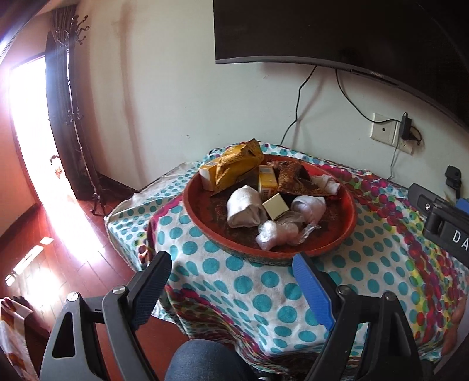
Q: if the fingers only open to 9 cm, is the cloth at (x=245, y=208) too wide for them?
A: no
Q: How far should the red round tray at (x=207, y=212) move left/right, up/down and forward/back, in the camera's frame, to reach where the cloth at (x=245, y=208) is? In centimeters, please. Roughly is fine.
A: 6 cm to the right, then 1 cm up, then 6 cm back
